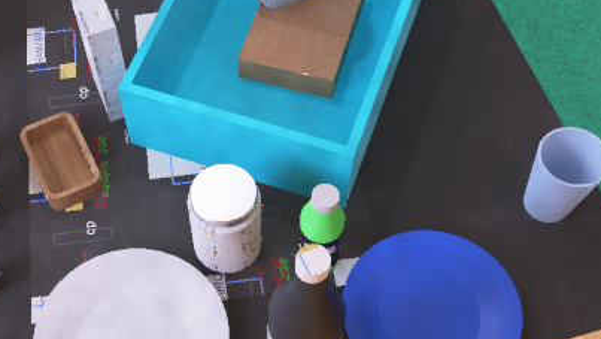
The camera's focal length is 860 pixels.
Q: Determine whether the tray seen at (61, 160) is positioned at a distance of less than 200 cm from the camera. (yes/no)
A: Yes
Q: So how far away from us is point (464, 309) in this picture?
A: Roughly 103.8 cm
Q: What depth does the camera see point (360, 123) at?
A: Roughly 103.3 cm
